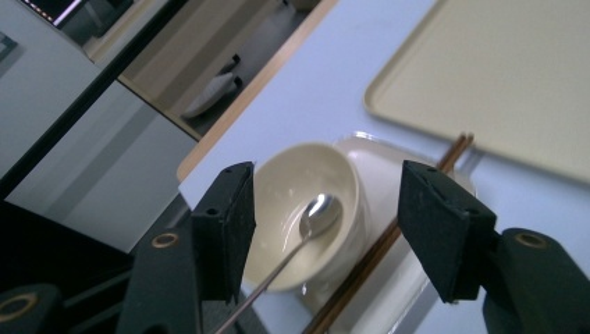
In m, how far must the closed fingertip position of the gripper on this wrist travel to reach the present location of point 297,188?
0.168

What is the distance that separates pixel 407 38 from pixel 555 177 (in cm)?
21.5

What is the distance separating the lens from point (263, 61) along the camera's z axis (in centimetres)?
196.4

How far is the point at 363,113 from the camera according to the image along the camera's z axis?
33.4 centimetres

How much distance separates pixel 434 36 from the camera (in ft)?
1.095

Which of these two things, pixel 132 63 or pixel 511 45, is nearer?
pixel 511 45

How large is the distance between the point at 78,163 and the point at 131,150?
0.658ft

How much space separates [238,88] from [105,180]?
98.1cm

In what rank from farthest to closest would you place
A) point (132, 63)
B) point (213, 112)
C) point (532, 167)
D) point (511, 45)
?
point (213, 112), point (132, 63), point (511, 45), point (532, 167)

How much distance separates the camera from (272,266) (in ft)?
0.815

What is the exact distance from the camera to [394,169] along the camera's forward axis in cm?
27.2

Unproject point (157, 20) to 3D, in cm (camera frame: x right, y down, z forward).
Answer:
(-45.0, -47.7, 97.9)

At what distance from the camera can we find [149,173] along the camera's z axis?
140.7 cm

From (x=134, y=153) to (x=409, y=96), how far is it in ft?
4.353

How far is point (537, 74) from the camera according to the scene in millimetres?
244

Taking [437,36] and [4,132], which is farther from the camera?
[4,132]

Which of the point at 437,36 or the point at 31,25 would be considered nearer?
the point at 437,36

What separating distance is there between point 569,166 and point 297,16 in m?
2.158

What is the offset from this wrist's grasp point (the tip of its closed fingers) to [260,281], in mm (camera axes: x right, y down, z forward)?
(-35, 76, 104)

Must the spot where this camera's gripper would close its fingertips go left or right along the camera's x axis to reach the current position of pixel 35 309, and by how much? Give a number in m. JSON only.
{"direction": "left", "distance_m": 0.055}

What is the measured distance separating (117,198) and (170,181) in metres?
0.237

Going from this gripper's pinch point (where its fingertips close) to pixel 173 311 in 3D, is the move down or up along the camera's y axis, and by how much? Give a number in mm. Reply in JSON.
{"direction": "down", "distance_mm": 17}

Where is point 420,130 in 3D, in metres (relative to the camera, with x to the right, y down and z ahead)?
(0.111, -0.032, 0.267)

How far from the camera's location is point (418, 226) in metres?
0.092

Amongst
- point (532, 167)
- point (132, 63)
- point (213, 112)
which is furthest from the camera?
point (213, 112)

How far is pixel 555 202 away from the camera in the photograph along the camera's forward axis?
0.629 ft

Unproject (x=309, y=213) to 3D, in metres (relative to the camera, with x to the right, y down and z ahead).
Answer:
(0.012, 0.040, 0.259)
